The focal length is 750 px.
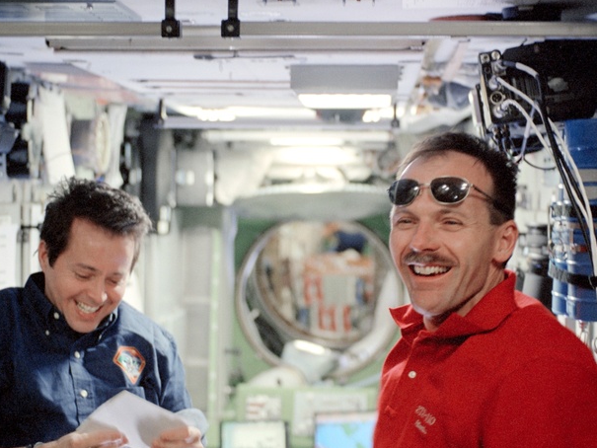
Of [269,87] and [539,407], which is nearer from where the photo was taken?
[539,407]

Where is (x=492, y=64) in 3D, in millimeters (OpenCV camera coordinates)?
(654, -535, 2562)

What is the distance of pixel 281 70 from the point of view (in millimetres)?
3759

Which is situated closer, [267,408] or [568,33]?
[568,33]

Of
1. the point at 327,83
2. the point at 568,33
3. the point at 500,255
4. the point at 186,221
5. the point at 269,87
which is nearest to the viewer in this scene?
the point at 500,255

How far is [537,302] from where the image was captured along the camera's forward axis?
5.95 feet

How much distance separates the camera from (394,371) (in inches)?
82.3

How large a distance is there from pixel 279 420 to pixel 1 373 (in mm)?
4138

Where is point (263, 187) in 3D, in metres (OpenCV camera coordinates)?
(-0.33, -0.34, 7.21)

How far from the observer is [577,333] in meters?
2.98

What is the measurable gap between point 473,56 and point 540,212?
0.87m

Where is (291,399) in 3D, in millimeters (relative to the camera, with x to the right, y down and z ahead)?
(-61, 1546, 6558)

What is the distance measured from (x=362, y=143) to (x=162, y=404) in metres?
4.50

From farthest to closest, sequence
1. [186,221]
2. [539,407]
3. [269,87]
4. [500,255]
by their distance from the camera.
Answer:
[186,221] → [269,87] → [500,255] → [539,407]

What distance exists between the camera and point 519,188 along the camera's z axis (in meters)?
4.28

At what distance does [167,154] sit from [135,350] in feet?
12.5

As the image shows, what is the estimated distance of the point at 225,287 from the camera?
7.29 m

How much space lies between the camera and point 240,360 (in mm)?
7564

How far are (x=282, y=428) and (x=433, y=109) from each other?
9.43ft

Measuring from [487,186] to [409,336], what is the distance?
49cm

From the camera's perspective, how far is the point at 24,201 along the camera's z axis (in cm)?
422

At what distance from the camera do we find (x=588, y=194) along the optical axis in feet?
7.64

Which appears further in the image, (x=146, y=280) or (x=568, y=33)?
(x=146, y=280)
